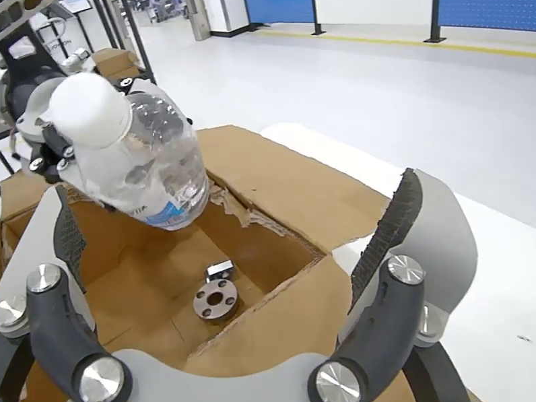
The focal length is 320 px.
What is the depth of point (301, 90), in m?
2.41
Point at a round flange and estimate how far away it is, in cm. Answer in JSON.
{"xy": [217, 303], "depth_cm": 40.2}
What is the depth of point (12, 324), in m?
0.09
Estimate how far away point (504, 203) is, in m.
1.15
